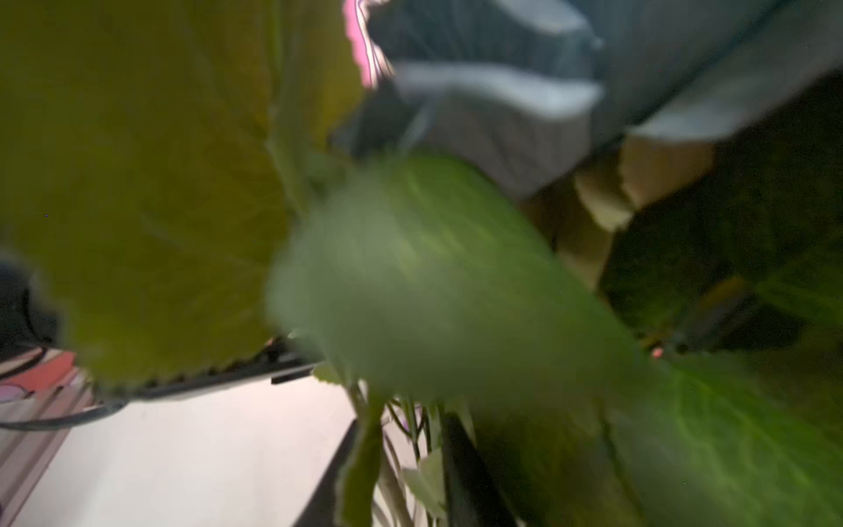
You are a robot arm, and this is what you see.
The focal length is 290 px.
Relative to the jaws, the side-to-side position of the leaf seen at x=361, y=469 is 12 mm left.
